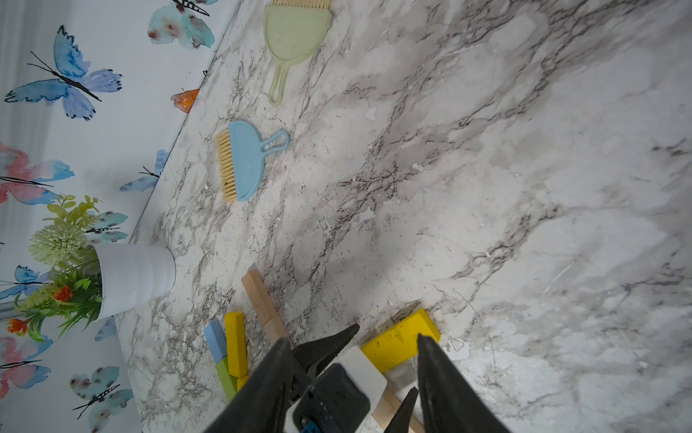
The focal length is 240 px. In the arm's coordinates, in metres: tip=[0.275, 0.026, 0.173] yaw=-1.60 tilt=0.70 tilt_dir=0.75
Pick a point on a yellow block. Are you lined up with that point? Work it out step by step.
Yellow block: at (393, 348)
Spot straight below the gripper: (435, 273)
Error right in the picture ≈ -0.040 m
Error up in the picture ≈ -0.074 m
Picture right, in the arm's axes = (cos(yaw), sin(yaw)) = (cos(-1.60), sin(-1.60)) = (-0.029, -1.000)
Picture up, in the arm's axes = (-sin(yaw), cos(yaw)) = (1.000, -0.029)
Move = error right × picture right + error up × picture up = -0.040 × (-0.029, -1.000) + (-0.074) × (1.000, -0.029) = (-0.073, 0.042) m
New position = tip + move = (0.275, 0.026) + (-0.073, 0.042) = (0.202, 0.068) m
Length of the move = √((-0.073)² + 0.042²) = 0.084 m
Lined up (within 0.02 m)? 0.084 ≥ 0.02, so no
